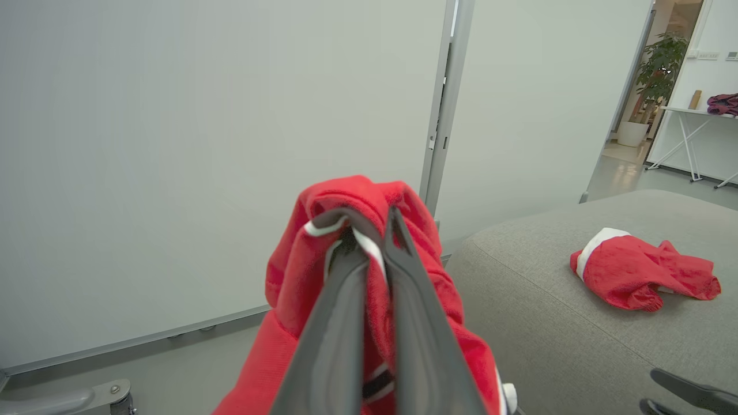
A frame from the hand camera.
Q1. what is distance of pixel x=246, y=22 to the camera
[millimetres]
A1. 470 mm, roughly.

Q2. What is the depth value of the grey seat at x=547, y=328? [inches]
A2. The depth is 17.2 in.

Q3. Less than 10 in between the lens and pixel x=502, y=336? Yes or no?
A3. No.

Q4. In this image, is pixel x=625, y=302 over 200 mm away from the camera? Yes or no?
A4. Yes.

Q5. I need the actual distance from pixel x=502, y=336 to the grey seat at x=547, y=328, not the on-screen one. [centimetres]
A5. My estimate is 8.4 cm.

